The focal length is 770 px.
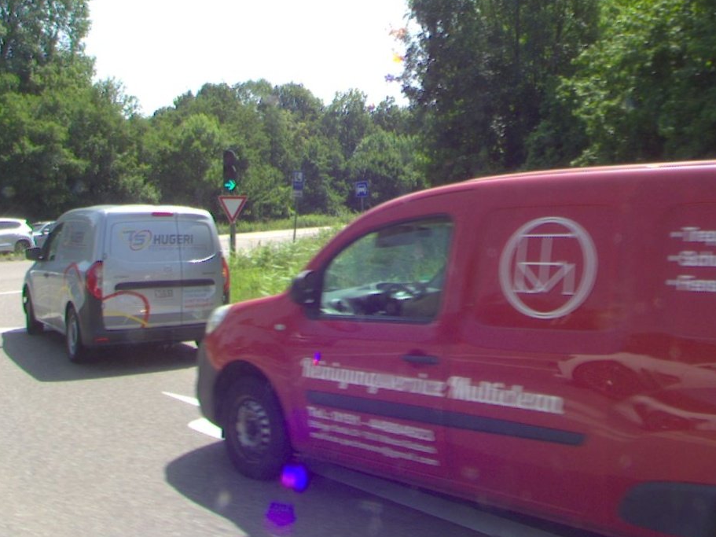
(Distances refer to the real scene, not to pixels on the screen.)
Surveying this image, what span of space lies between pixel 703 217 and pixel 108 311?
6686mm

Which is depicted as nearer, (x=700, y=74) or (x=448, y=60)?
(x=700, y=74)

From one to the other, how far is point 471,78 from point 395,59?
2.18 metres

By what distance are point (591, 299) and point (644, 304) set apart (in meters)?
0.25

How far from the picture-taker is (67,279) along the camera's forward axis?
9084 mm

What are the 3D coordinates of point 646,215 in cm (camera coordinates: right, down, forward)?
(120, -21, 324)

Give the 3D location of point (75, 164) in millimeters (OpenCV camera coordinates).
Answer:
(-18538, -6564, 49878)

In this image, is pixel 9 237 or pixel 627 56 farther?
pixel 9 237

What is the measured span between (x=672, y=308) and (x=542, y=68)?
49.5 feet

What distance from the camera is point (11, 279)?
20.2 metres

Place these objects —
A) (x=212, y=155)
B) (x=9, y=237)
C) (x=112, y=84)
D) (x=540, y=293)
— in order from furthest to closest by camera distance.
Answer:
1. (x=212, y=155)
2. (x=112, y=84)
3. (x=9, y=237)
4. (x=540, y=293)

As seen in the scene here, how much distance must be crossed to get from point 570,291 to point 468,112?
14230mm

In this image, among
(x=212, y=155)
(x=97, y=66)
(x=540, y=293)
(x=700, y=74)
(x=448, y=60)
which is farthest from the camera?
(x=97, y=66)

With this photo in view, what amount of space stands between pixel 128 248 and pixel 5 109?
4371cm

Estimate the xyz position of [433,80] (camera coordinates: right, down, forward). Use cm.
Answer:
(172, -413, 1744)

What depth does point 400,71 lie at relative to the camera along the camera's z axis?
17914 millimetres

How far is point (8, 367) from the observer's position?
8596 millimetres

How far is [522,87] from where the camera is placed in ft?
55.9

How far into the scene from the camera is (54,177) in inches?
1927

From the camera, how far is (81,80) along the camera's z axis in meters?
61.3

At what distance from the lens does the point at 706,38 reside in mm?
11488

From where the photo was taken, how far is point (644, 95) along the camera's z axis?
488 inches
